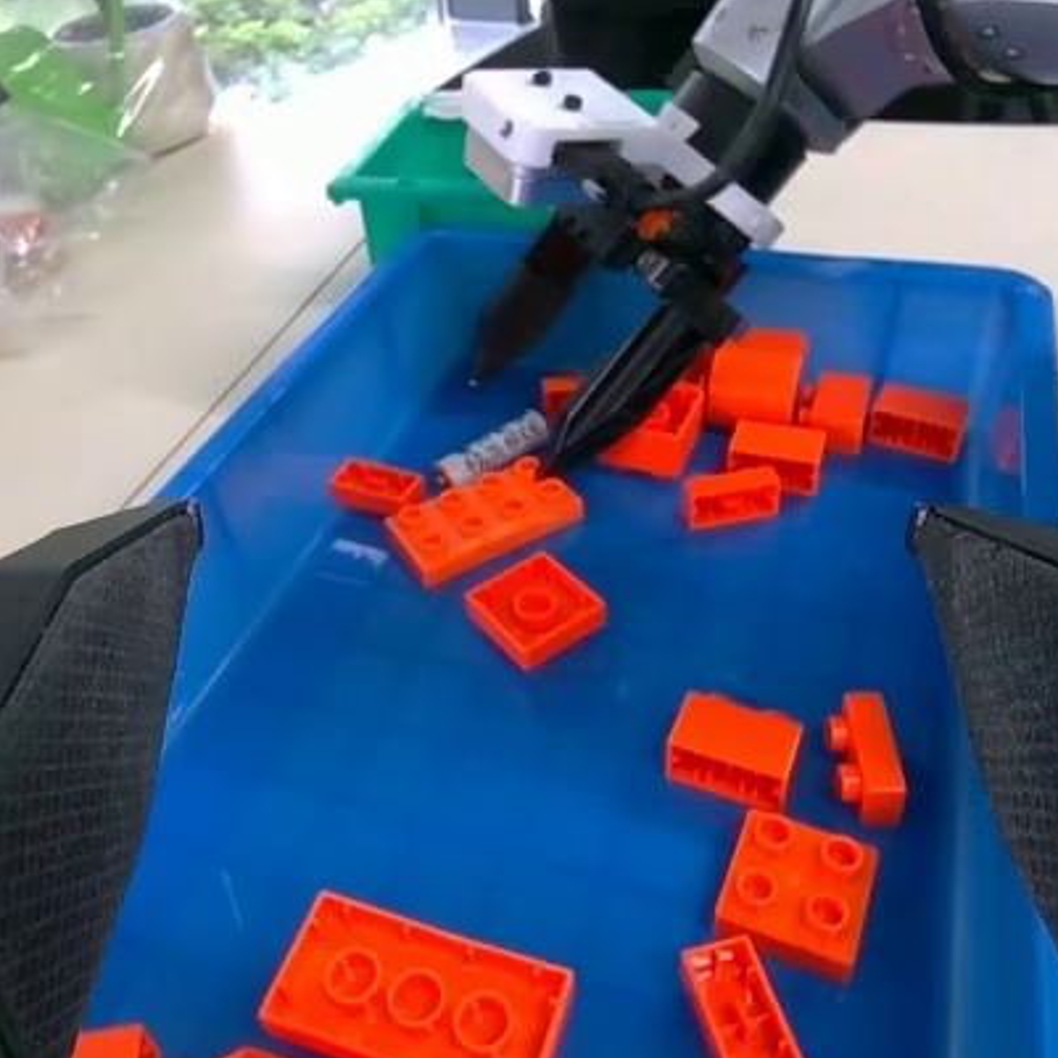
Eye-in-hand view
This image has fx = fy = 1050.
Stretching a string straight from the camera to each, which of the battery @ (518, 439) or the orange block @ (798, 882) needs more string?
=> the battery
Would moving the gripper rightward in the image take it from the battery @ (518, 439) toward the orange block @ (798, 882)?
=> yes
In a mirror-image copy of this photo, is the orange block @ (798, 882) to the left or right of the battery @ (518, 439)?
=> left
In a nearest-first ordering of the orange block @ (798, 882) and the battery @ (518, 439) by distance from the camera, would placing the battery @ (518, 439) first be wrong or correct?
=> wrong
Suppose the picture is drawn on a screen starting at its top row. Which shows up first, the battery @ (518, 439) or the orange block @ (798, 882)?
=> the battery
